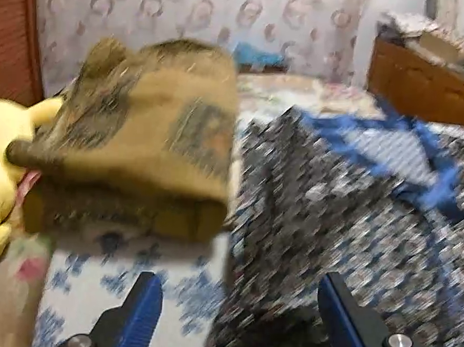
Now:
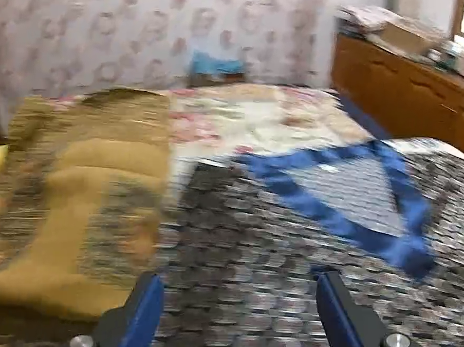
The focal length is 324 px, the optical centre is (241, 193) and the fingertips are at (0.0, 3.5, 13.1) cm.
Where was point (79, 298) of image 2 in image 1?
[164, 171]
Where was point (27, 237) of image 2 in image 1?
[105, 135]
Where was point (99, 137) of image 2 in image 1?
[174, 69]
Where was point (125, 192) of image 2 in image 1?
[204, 107]
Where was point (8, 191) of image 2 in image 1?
[80, 107]
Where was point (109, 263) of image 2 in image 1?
[196, 151]
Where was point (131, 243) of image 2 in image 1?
[213, 143]
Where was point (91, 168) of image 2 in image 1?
[169, 88]
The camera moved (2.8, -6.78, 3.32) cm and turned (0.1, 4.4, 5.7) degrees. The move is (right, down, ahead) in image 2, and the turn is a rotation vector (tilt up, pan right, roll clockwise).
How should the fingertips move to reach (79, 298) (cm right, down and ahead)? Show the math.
In image 1: (164, 171)
Lens distortion: too large to triangulate
Depth: about 16.4 cm
Right of the camera: about -9.4 cm
Down from the camera: about 6.1 cm
From the fingertips = (right, down, depth) - fingertips = (-9.4, 6.1, 16.4) - (0.0, 3.5, 13.1) = (-9.4, 2.6, 3.3) cm
Between the fingers? no
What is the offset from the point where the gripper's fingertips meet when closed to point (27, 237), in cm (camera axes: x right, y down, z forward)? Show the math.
In image 1: (105, 135)
Lens distortion: too large to triangulate
Depth: about 20.8 cm
Right of the camera: about -16.4 cm
Down from the camera: about 3.4 cm
From the fingertips = (right, down, depth) - fingertips = (-16.4, 3.4, 20.8) - (0.0, 3.5, 13.1) = (-16.4, -0.1, 7.7) cm
Between the fingers? no
